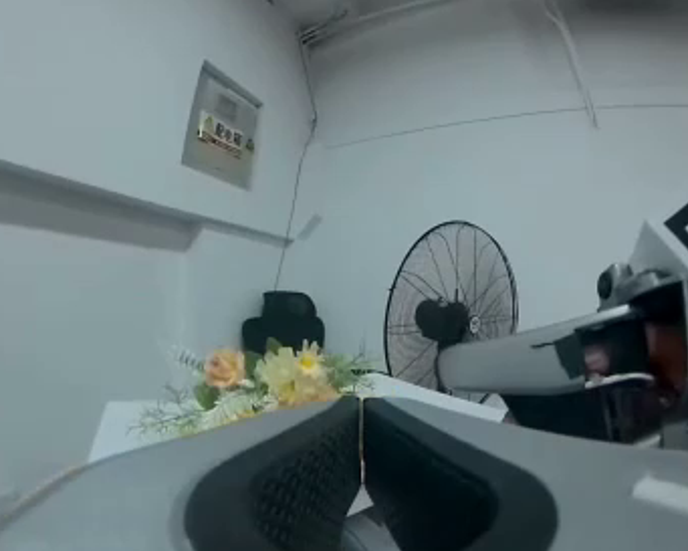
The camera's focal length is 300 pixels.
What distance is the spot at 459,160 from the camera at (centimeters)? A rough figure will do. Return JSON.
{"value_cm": 157}
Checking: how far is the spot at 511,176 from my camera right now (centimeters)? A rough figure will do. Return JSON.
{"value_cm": 144}
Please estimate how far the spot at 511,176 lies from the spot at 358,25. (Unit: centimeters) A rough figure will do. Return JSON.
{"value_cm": 159}
